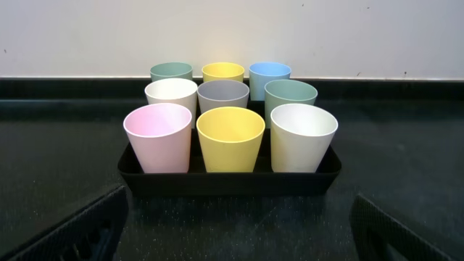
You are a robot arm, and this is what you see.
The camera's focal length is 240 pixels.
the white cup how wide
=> 66 mm
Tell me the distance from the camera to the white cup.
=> 243 mm
